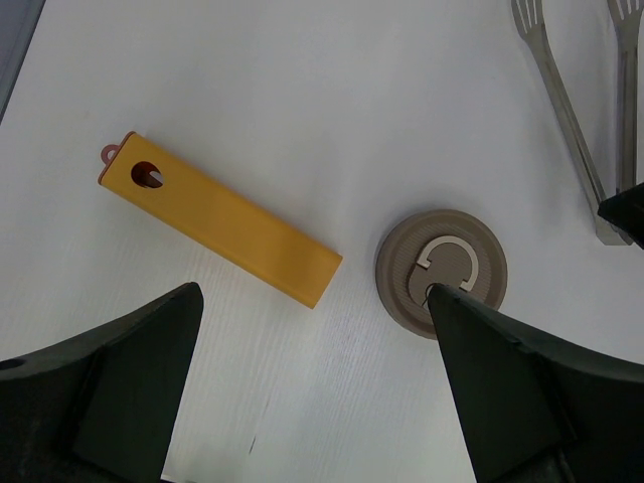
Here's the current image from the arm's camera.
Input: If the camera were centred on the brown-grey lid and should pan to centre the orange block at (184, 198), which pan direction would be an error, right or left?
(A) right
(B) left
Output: A
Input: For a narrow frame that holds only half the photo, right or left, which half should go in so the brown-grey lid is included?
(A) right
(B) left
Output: A
